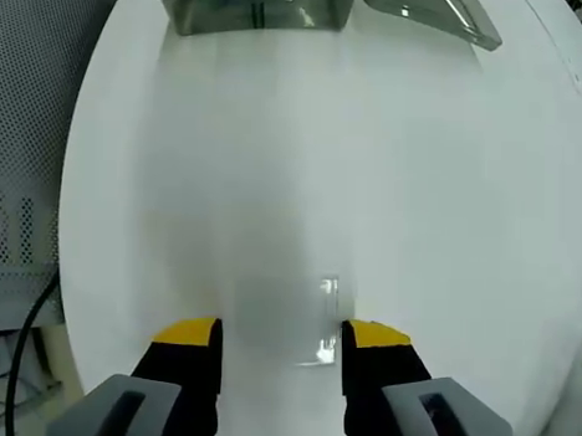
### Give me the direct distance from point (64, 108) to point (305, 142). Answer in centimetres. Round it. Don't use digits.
eighteen centimetres

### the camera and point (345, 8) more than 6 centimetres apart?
yes

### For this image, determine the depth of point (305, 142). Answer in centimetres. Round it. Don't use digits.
thirteen centimetres

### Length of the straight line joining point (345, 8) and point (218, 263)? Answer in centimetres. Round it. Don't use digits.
sixteen centimetres

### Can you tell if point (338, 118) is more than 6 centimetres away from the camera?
yes

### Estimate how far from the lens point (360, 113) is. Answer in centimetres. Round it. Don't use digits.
thirteen centimetres

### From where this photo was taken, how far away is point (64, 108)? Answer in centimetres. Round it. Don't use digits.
thirteen centimetres

